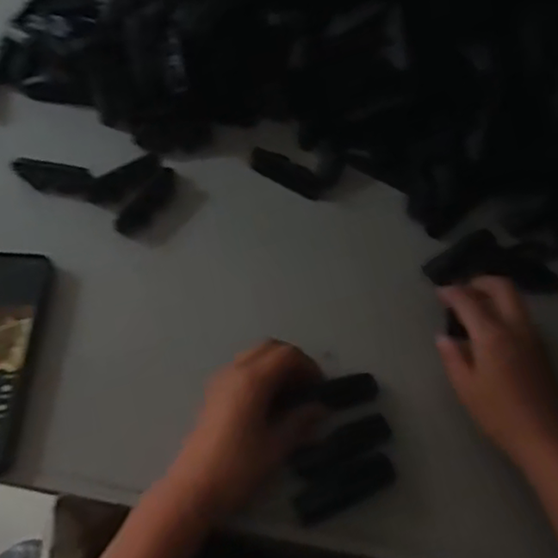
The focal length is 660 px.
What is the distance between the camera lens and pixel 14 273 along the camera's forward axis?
0.515m

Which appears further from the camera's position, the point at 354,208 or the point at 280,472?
the point at 354,208

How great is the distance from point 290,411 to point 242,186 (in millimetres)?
225

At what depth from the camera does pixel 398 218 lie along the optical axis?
1.921ft

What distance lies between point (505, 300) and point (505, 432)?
0.093m

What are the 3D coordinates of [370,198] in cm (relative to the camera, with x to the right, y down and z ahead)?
(8.2, -7.3, 59.4)

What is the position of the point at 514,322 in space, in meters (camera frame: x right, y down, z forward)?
(0.166, 0.030, 0.479)

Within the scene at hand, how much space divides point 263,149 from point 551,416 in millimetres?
326

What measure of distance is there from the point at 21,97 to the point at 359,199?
1.117ft

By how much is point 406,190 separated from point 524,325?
17.1 cm

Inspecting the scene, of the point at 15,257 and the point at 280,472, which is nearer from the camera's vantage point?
the point at 280,472

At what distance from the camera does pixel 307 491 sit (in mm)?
454

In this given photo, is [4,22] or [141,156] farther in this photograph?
[4,22]

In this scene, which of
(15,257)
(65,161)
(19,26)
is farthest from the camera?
(19,26)

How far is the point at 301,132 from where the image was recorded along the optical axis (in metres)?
0.621

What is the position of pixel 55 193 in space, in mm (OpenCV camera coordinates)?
(-198, -76, 572)

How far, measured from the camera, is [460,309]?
49.5 cm

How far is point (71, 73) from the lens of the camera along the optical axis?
24.57 inches

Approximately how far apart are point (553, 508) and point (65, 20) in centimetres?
59.5

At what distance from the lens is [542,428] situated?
0.447 metres

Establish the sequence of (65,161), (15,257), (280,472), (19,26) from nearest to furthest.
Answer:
(280,472), (15,257), (65,161), (19,26)

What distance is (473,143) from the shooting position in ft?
1.931

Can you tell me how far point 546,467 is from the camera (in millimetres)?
435
